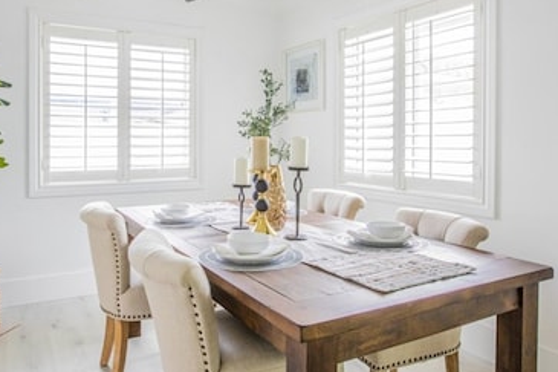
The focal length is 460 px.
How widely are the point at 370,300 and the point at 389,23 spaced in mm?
2586

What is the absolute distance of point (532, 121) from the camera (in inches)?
102

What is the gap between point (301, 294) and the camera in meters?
1.38

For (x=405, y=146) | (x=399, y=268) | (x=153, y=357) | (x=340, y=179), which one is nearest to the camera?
(x=399, y=268)

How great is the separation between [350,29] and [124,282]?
2.67 m

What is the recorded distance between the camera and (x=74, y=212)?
147 inches

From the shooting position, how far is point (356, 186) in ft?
12.3

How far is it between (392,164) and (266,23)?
2.11 meters

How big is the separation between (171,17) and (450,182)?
275cm

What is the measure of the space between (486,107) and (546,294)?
1070mm

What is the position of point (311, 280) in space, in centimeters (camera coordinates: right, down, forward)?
(10, 31, 152)

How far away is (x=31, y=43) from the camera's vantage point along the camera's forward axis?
11.3ft

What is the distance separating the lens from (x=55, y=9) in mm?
3529

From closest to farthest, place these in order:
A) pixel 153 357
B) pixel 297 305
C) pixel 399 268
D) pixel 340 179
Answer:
pixel 297 305, pixel 399 268, pixel 153 357, pixel 340 179

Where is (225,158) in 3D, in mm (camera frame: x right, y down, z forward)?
(-531, -272, 4442)

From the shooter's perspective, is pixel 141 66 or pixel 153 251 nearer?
pixel 153 251

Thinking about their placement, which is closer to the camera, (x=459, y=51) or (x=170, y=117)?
(x=459, y=51)

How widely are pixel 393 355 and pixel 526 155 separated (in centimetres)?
148

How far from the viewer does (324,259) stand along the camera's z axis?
5.77ft

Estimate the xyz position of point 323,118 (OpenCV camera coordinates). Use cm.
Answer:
(38, -60, 411)

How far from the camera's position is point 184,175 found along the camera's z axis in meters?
4.28

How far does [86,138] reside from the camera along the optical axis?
3.76 m

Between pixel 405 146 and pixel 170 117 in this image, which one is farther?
pixel 170 117
